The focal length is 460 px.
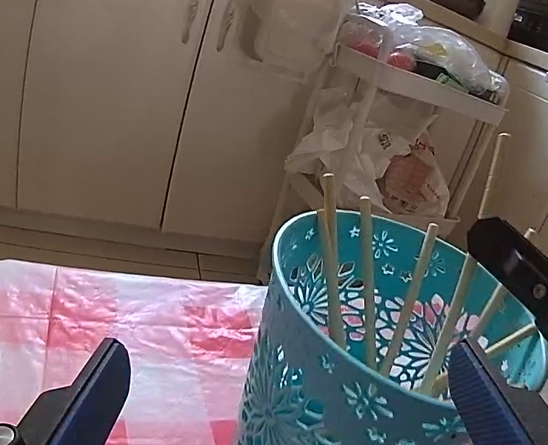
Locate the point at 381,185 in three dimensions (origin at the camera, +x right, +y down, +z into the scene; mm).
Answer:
(251, -87, 1051)

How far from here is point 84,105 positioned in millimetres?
928

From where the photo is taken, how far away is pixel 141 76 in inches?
36.43

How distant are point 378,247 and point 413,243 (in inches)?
0.80

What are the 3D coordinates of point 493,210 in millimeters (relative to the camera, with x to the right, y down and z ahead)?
(552, -30, 1056)

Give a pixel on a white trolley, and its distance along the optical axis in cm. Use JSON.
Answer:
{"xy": [409, 89], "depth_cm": 76.4}

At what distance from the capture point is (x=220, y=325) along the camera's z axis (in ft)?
1.217

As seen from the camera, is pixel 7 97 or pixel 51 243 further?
pixel 51 243

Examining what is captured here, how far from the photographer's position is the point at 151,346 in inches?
12.81

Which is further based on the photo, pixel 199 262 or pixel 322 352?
pixel 199 262

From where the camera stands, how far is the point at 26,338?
0.287 metres

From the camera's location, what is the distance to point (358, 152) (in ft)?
2.794

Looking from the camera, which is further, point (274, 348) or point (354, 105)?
point (354, 105)

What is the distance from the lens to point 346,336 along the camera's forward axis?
24.0 centimetres

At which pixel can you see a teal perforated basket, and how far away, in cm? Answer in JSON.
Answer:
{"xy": [349, 407], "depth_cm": 14.5}

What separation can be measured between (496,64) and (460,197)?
1.340 feet

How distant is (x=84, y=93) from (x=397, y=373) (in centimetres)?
90.1

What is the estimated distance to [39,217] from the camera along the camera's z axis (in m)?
1.043

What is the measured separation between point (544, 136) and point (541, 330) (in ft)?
3.185
